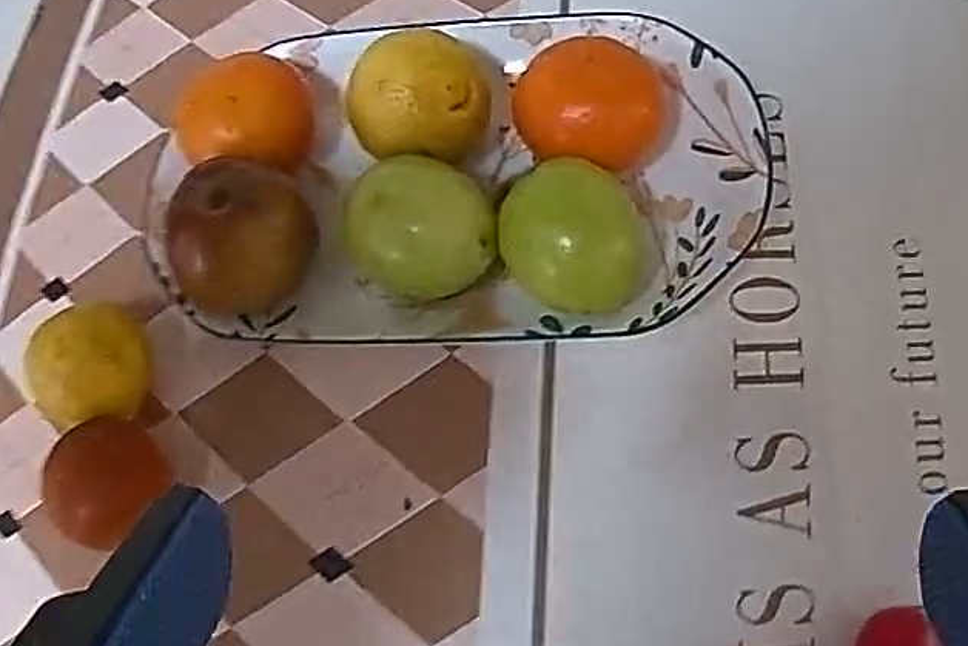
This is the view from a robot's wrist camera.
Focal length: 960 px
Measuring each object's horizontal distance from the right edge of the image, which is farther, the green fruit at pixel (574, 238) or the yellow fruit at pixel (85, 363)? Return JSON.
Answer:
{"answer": "the yellow fruit"}
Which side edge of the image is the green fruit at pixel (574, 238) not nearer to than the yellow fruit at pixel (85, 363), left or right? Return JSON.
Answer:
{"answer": "left"}
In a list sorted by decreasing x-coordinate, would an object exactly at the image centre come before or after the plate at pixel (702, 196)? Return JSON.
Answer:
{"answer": "after"}
